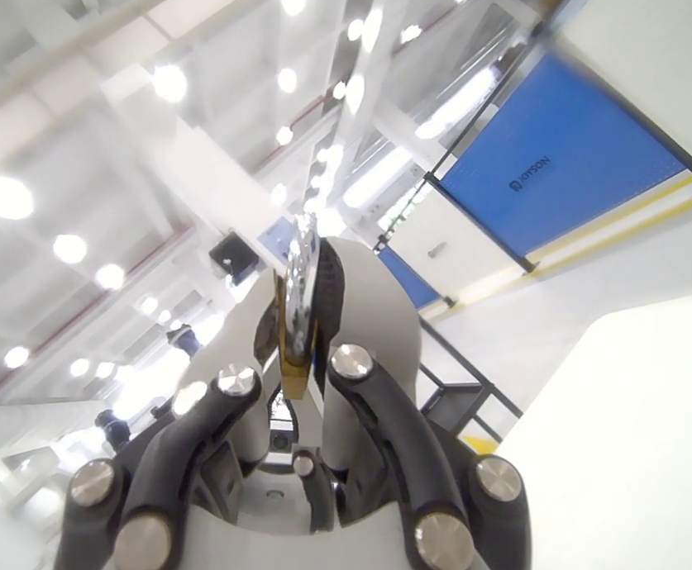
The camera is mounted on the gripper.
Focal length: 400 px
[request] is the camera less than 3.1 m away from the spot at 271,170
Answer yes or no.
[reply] No.
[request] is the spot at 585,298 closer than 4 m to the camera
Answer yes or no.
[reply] Yes.
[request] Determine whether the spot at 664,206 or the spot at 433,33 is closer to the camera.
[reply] The spot at 664,206.
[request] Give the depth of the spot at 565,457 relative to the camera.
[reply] 0.48 m.
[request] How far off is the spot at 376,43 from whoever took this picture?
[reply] 4.22 m.
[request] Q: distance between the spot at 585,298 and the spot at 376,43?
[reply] 3.42 m.
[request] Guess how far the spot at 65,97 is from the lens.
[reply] 2.35 m.
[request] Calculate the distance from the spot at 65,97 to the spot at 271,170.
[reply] 2.91 m.
